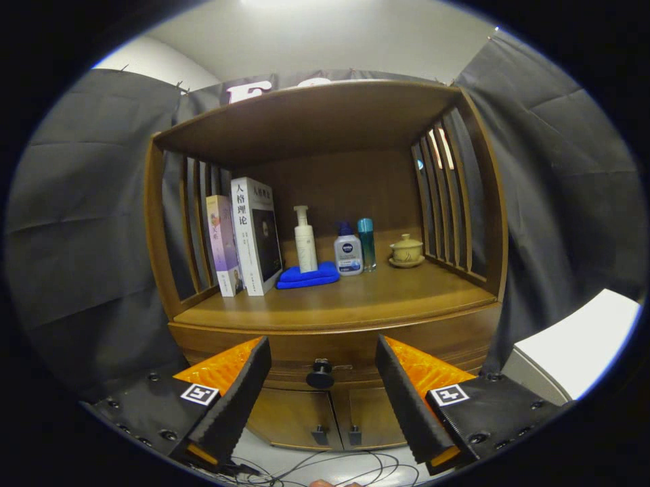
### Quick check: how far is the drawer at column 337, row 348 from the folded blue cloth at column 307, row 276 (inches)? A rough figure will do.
8 in.

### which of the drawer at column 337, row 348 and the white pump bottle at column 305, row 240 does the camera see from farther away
The white pump bottle.

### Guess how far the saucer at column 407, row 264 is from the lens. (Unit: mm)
488 mm.

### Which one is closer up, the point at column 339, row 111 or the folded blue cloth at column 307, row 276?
The point at column 339, row 111.

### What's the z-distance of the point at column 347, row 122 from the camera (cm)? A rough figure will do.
38 cm.

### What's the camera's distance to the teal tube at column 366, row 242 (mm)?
506 mm.

